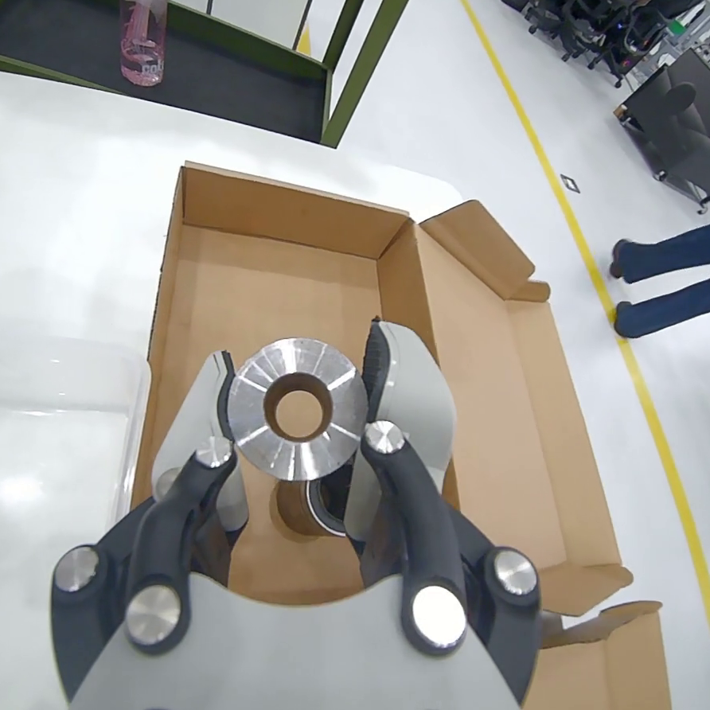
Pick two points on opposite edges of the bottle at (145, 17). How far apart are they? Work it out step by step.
True size: about 7.4 cm
Edge pixels: (120, 17), (165, 17)
Apparent size = 165 - 120 = 45 px
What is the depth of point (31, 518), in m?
0.244
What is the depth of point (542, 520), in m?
0.360
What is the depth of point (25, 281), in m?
0.301
